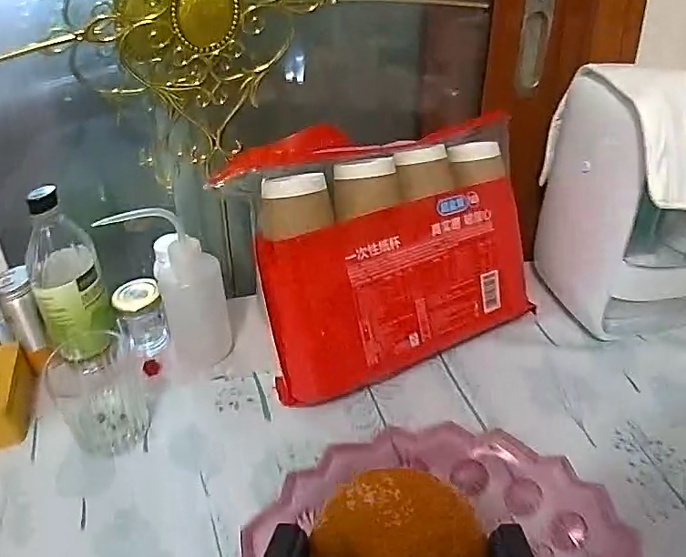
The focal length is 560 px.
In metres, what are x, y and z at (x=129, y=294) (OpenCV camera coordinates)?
(-0.220, 0.009, 0.552)

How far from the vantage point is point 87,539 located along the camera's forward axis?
0.386 m

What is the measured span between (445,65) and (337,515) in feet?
1.915

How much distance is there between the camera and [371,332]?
48.8cm

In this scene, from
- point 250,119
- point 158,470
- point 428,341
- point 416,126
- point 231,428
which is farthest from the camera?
point 416,126

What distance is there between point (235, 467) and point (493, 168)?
37.1 centimetres

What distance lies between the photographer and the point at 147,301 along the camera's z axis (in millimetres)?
541

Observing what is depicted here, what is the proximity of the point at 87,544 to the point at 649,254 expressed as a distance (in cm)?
58.7

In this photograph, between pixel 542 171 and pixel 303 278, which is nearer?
pixel 303 278

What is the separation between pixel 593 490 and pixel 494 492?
0.075 m

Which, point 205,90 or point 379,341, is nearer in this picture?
point 379,341

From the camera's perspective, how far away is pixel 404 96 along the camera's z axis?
616mm

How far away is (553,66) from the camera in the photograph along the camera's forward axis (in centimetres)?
59.3

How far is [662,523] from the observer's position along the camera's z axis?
38.5 centimetres

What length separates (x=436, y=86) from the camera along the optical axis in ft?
2.014

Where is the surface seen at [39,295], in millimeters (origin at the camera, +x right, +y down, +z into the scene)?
(-291, 3, 484)

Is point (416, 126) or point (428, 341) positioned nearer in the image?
point (428, 341)

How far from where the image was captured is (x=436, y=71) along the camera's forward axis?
1.974 ft

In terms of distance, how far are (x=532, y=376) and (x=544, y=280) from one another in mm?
159

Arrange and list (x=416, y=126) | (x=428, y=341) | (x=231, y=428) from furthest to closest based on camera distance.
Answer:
(x=416, y=126) → (x=428, y=341) → (x=231, y=428)

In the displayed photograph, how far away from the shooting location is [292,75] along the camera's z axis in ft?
1.843

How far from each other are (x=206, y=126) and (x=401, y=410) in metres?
0.352

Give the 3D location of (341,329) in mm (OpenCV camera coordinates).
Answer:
(-2, 44, 476)
